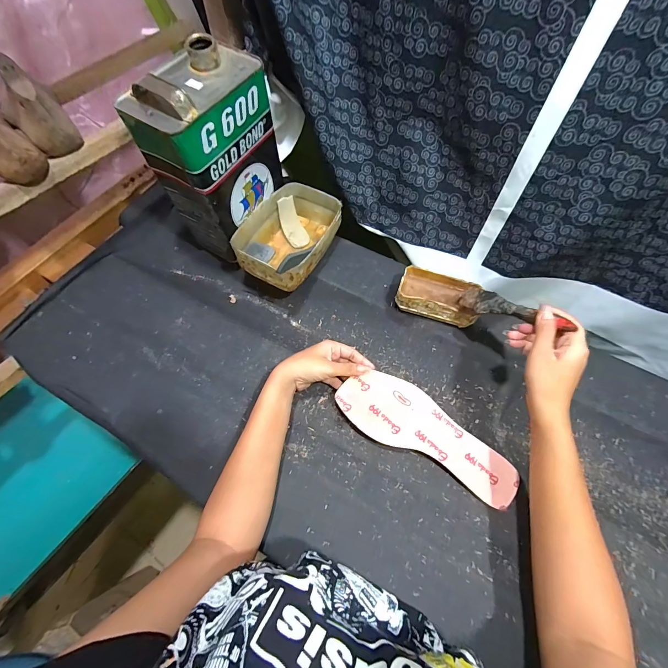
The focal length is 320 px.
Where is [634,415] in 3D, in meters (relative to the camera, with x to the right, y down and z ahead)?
(0.418, 0.113, 0.437)

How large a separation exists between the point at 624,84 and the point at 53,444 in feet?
3.60

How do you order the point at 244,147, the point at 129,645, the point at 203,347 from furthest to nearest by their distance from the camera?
the point at 203,347 → the point at 244,147 → the point at 129,645

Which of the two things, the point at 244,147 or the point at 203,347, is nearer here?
the point at 244,147

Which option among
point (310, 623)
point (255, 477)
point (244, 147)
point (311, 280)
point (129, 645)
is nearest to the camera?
point (129, 645)

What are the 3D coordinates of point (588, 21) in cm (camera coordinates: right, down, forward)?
(27.2, -33.4, 33.1)

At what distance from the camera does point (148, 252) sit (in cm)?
57.5

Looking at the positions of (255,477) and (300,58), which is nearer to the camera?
(255,477)

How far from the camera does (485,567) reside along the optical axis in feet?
1.18

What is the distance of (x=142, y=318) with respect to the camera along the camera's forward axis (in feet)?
1.65

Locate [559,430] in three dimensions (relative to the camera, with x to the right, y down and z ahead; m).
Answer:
(0.228, 0.097, 0.317)

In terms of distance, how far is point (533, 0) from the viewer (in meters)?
0.34

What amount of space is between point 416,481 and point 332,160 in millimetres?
533

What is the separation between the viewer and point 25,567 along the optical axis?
572mm

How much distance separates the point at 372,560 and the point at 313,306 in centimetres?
36.7

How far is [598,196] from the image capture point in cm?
44.5

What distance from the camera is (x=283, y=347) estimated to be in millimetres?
496

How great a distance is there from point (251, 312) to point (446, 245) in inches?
15.42

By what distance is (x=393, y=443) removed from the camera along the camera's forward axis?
0.41m

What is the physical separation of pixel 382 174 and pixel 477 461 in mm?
504

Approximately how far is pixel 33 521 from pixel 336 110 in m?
0.93

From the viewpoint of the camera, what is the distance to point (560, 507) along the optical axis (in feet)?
0.99

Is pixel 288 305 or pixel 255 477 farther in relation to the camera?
pixel 288 305
